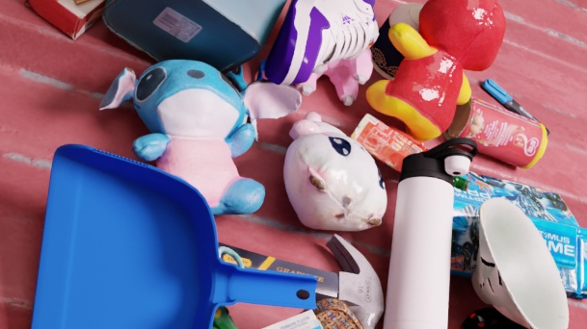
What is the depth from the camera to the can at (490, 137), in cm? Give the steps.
Edges: (454, 116), (545, 152)
Real span across the line of sight ≈ 13.2 cm
Span in pixels = sqrt((545 - 454)^2 + (152 - 116)^2) = 98 px
Focal length ≈ 880 px
Distance from the camera = focal length * real span / span in pixels = 880 * 13.2 / 98 = 118.5 cm
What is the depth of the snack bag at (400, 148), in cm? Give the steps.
Edges: (356, 126), (468, 189)
Real span across the line of sight ≈ 15.8 cm
Span in pixels = sqrt((468 - 356)^2 + (189 - 126)^2) = 129 px
Distance from the camera = focal length * real span / span in pixels = 880 * 15.8 / 129 = 107.8 cm
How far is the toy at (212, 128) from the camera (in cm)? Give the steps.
Edges: (99, 108), (301, 97)
Real span across the line of sight ≈ 21.8 cm
Span in pixels = sqrt((301 - 99)^2 + (108 - 97)^2) = 202 px
Distance from the camera = focal length * real span / span in pixels = 880 * 21.8 / 202 = 95.0 cm
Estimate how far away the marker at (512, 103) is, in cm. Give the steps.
Edges: (485, 79), (535, 121)
Real span across the line of sight ≈ 9.5 cm
Span in pixels = sqrt((535 - 485)^2 + (121 - 79)^2) = 65 px
Distance from the camera = focal length * real span / span in pixels = 880 * 9.5 / 65 = 128.6 cm
